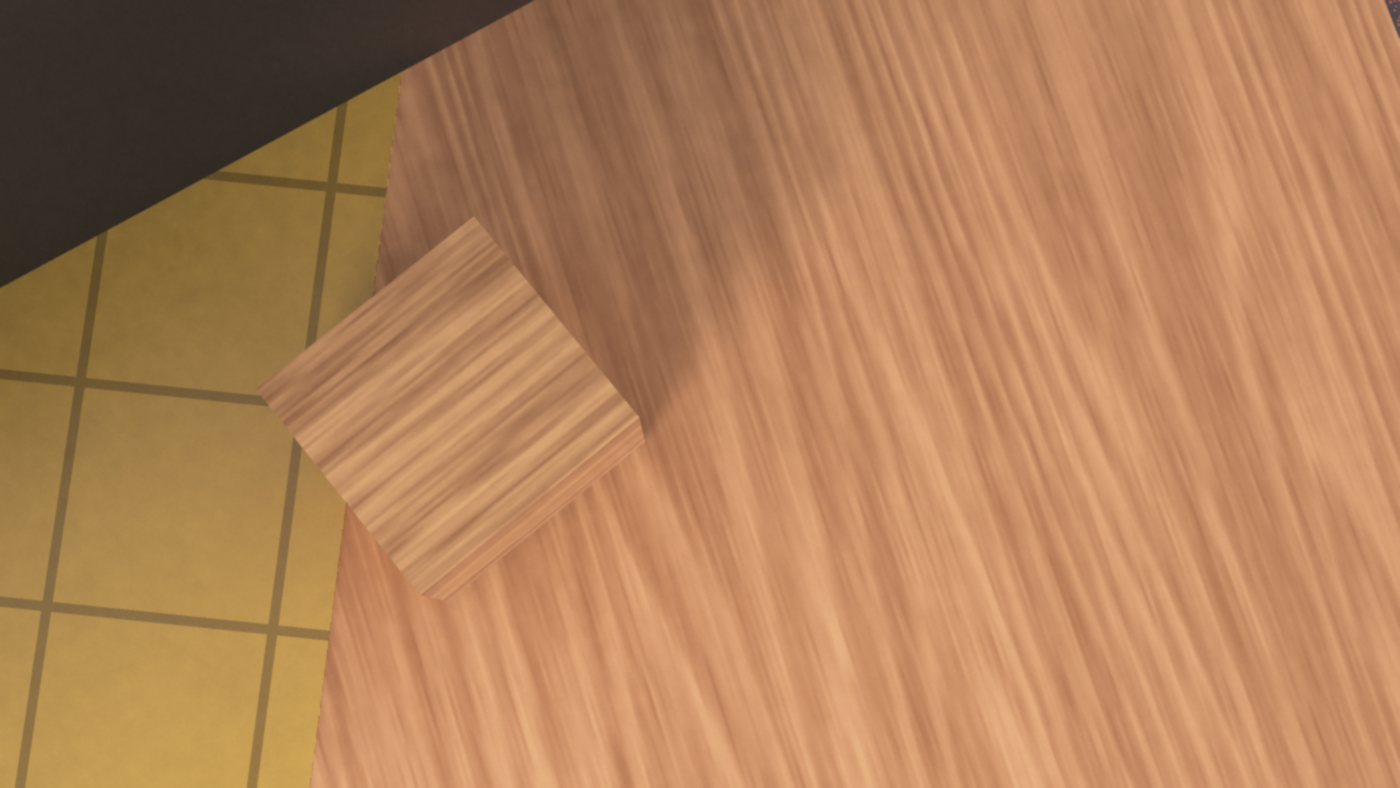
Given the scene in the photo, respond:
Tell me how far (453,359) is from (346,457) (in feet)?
0.083

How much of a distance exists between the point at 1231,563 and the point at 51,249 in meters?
0.239

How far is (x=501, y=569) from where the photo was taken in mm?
369

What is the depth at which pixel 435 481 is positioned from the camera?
1.089ft

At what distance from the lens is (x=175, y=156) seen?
361 millimetres

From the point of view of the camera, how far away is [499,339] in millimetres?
335

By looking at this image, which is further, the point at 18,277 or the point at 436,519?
the point at 18,277

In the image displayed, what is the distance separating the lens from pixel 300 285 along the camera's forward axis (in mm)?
376

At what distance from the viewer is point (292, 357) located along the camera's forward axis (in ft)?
1.227

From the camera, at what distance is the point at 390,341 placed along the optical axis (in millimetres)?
335

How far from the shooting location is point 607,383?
0.334 metres

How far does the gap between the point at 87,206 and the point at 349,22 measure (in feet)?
0.209

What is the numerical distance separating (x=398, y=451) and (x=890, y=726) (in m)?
0.110

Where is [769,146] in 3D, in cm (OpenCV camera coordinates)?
(1.4, -5.0, 38.0)

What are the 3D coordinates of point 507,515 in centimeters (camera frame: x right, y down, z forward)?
(-3.4, 2.1, 33.1)

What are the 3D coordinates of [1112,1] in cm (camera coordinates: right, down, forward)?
(8.4, -8.0, 38.5)

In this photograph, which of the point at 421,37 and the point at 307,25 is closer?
the point at 307,25

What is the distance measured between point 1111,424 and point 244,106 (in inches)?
7.02

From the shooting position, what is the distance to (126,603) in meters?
0.367

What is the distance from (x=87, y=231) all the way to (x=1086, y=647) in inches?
8.35

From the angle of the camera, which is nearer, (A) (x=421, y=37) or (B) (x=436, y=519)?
(B) (x=436, y=519)
